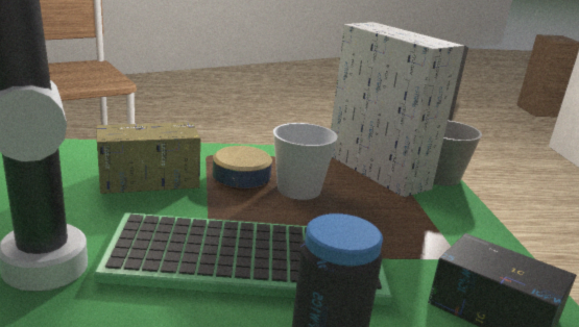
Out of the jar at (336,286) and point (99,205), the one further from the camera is point (99,205).
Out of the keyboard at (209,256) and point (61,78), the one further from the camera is point (61,78).
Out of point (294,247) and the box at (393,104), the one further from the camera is the box at (393,104).
